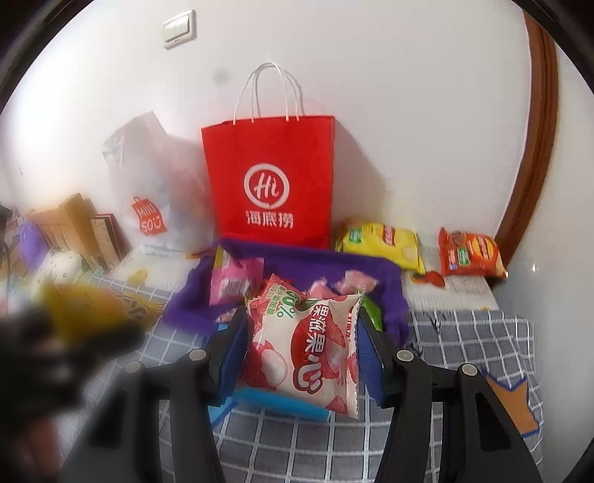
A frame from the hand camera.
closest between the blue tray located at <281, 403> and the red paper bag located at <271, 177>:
the blue tray
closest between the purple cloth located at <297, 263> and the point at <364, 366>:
the point at <364, 366>
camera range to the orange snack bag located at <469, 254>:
0.413 m
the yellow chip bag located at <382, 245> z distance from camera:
0.440 m
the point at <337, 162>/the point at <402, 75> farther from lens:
the point at <337, 162>
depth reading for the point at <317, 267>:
0.434 m
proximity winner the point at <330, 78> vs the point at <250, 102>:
the point at <330, 78>
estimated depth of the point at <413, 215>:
0.478 m
